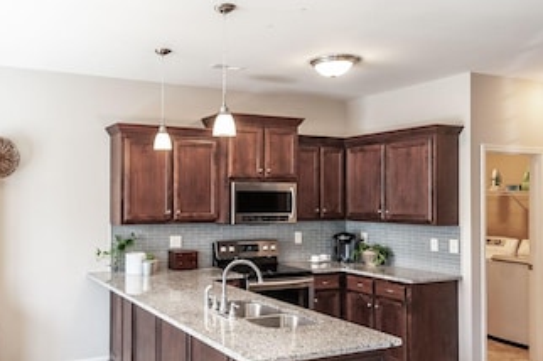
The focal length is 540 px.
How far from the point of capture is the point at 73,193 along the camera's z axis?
4684 mm

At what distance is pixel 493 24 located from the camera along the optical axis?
3.86 metres

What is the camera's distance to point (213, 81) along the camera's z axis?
523 centimetres

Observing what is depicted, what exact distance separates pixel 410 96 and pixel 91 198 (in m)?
3.34

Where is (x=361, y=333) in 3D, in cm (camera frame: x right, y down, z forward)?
(44, 78, 288)

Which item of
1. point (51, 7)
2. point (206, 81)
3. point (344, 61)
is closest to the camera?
point (51, 7)

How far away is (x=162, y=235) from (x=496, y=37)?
10.3 ft

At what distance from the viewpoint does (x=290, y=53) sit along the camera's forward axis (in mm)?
4321

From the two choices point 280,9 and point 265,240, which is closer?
point 280,9

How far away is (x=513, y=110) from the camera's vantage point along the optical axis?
5.54 metres

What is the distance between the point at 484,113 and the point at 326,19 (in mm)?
2374

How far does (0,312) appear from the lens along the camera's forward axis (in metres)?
4.28

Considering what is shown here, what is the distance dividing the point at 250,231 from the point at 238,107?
1319mm

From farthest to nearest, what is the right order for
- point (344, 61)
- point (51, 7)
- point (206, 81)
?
point (206, 81)
point (344, 61)
point (51, 7)

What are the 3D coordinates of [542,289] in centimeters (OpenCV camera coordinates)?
(250, 104, 570)

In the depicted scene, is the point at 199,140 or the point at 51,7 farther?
the point at 199,140

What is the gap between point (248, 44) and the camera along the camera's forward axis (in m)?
4.06

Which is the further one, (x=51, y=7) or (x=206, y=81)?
(x=206, y=81)

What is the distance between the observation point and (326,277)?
5.38 m

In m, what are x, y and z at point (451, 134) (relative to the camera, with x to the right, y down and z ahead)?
(1.55, -0.41, 5.24)

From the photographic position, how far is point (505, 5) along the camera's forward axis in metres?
3.53

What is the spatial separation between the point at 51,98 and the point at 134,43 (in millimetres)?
1237

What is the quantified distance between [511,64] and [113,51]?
10.9 ft
